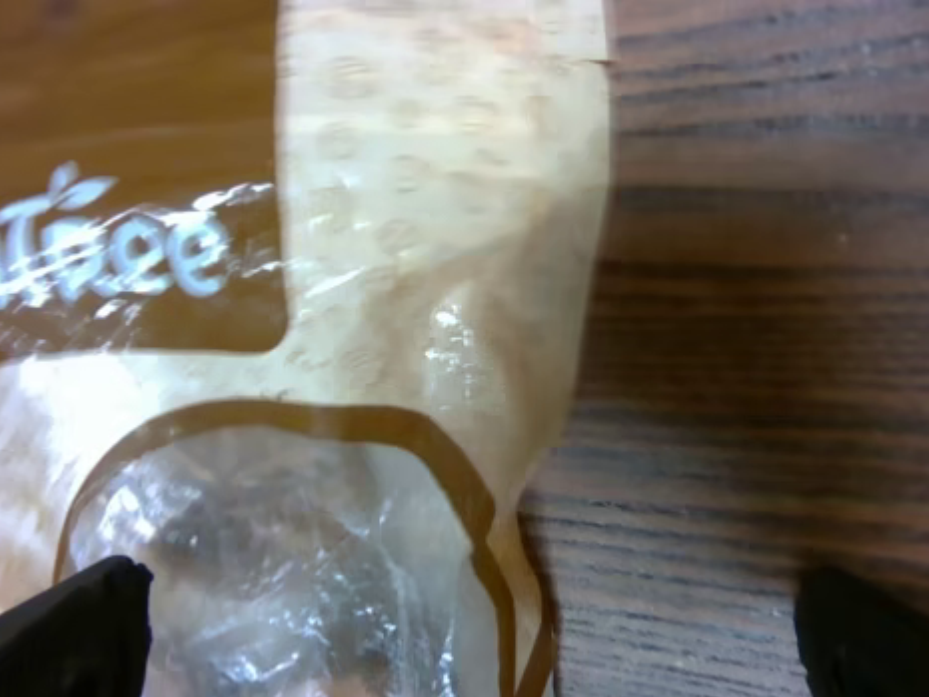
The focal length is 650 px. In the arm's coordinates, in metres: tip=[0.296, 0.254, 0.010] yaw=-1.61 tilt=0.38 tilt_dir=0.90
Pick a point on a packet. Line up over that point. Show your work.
Packet: pixel (340, 240)
Going straight down, the gripper lands at: (514, 546)
Error right in the image ≈ -0.024 m
Error up in the image ≈ 0.050 m
Image right, in the arm's axes = (cos(yaw), sin(yaw)) = (cos(-1.61), sin(-1.61)) = (-0.039, -0.999)
Image up, in the arm's axes = (-sin(yaw), cos(yaw)) = (0.999, -0.039)
Move = error right × image right + error up × image up = -0.024 × (-0.039, -0.999) + 0.050 × (0.999, -0.039) = (0.051, 0.022) m
Target = tip + move = (0.296, 0.254) + (0.051, 0.022) = (0.347, 0.276) m
Length of the move = √(0.051² + 0.022²) = 0.056 m
Already lined up (within 0.02 m)? 0.056 ≥ 0.02, so no
